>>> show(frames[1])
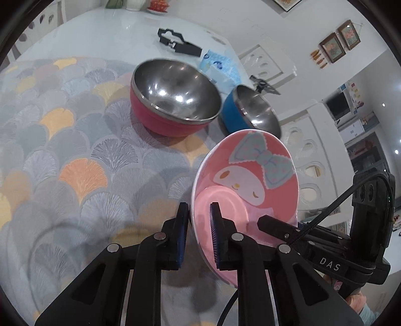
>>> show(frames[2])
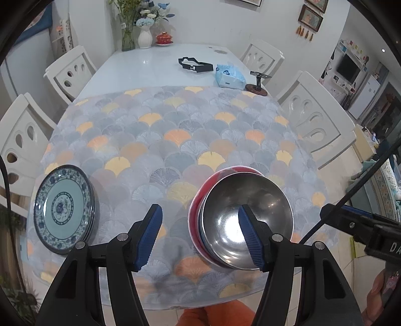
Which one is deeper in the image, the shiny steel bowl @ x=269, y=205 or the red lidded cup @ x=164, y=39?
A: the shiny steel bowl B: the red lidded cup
B
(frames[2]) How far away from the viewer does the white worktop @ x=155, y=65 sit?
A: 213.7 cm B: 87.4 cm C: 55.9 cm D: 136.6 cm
C
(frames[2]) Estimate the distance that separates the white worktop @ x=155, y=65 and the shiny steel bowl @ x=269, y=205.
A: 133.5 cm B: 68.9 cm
B
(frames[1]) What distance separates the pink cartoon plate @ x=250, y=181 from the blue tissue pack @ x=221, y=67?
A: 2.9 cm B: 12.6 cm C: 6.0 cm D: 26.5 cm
D
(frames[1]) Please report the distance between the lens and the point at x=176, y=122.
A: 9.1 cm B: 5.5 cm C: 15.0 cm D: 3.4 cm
C
